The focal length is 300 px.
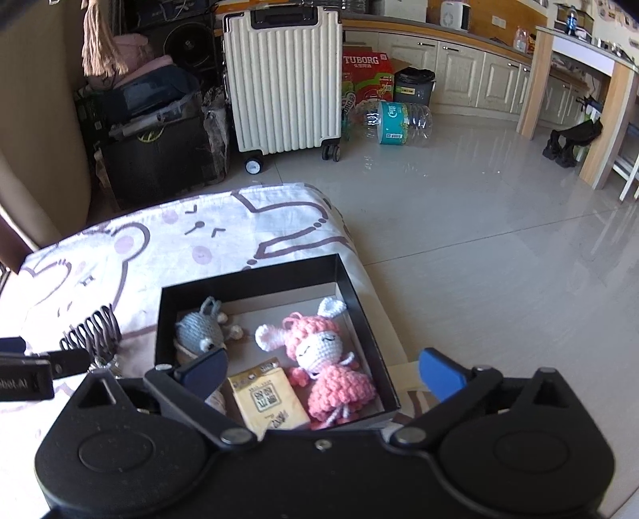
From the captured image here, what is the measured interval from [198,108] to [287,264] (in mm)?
810

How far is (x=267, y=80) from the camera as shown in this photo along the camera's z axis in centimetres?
71.8

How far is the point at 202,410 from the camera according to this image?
0.205 feet

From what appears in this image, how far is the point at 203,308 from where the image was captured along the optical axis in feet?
0.960

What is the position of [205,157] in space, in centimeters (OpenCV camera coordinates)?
(-36.1, -36.1, 79.5)

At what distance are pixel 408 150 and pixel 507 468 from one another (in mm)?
1164

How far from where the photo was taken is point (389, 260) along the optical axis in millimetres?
652

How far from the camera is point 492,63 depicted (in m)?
1.209

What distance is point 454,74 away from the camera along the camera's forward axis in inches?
49.04

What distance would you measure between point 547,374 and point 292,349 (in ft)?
0.764

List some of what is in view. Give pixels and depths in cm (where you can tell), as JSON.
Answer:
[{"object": "plastic water bottle", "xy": [395, 118]}, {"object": "grey crochet mouse", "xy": [200, 329], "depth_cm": 27.3}, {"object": "white suitcase", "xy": [284, 76], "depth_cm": 72.1}, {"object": "black open box", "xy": [349, 289], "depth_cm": 30.0}, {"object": "tan packet", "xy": [268, 403], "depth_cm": 24.7}, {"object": "wooden table leg", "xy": [611, 126]}]

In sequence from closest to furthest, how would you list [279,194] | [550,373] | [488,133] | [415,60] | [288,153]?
[550,373], [279,194], [288,153], [415,60], [488,133]

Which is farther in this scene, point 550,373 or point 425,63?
point 425,63

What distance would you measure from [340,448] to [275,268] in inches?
10.59

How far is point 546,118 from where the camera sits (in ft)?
4.932

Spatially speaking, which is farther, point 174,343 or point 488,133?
point 488,133

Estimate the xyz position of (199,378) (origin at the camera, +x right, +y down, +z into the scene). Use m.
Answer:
(-0.043, 0.035, 0.092)

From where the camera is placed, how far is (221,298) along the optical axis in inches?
12.57
